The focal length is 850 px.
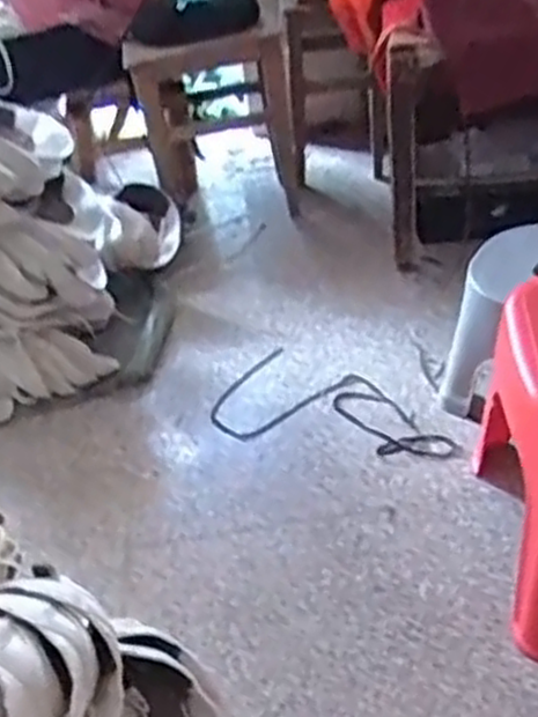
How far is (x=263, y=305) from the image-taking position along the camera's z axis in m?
1.718

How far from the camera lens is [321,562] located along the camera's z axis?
3.898ft

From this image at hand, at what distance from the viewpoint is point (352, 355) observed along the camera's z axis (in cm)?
153.3

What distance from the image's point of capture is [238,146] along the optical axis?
2.181m

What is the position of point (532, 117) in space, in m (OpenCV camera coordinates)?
(0.507, -0.453, 1.709)

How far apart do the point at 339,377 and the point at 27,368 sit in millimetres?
549

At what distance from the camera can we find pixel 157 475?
1.377 metres

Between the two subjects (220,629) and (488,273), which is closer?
(220,629)

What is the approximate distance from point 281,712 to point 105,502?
1.566 ft

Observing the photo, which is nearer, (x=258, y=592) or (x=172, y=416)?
(x=258, y=592)

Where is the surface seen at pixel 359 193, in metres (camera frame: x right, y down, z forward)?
(0.203, -0.360, 1.977)

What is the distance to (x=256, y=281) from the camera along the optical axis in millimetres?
1791

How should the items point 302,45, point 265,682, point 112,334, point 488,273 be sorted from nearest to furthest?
1. point 265,682
2. point 488,273
3. point 112,334
4. point 302,45

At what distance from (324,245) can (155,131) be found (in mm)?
436

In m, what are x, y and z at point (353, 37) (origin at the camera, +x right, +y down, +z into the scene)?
(0.174, -0.647, 1.856)

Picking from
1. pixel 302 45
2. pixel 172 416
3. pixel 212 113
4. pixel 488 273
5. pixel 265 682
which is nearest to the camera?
pixel 265 682

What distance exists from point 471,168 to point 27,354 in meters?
0.903

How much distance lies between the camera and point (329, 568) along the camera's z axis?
117.9 centimetres

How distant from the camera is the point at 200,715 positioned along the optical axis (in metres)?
0.704

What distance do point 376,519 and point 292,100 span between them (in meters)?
0.992

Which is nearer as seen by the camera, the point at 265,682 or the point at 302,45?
the point at 265,682

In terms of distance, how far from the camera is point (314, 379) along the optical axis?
4.969 ft

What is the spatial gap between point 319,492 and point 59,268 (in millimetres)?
620
